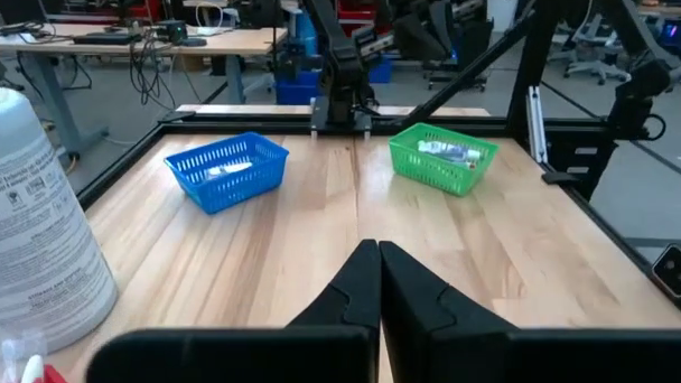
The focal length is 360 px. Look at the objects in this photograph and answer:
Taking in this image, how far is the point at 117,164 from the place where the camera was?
0.602 meters

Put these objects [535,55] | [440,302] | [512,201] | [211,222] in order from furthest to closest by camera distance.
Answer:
[535,55] > [512,201] > [211,222] > [440,302]

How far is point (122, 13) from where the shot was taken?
2275mm

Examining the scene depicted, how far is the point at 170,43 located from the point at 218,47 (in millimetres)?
289

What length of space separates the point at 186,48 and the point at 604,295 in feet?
6.604

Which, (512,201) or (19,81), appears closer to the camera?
(512,201)

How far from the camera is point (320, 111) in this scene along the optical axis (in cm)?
79.9

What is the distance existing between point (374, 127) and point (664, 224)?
202.4 cm

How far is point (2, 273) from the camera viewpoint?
0.275 m

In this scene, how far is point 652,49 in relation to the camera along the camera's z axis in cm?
68.1

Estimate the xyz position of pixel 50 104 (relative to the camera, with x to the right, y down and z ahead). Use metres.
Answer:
(-1.887, -0.566, 2.375)

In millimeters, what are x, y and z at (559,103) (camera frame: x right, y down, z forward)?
(2157, -866, 3528)

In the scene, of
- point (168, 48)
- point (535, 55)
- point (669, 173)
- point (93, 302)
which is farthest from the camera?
point (669, 173)

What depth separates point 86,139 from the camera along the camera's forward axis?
266.1 cm

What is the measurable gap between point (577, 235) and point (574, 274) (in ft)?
0.284

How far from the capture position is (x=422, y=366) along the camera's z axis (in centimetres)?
6.2

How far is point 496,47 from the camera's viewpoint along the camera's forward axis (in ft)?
2.162

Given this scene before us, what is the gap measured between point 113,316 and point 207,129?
0.467 metres

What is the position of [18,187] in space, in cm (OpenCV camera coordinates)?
(-23.4, -0.3, 26.4)

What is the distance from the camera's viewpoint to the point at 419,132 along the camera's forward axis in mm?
650

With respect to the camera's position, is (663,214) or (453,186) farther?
(663,214)

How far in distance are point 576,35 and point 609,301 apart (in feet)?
17.535

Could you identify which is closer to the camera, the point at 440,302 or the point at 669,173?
the point at 440,302
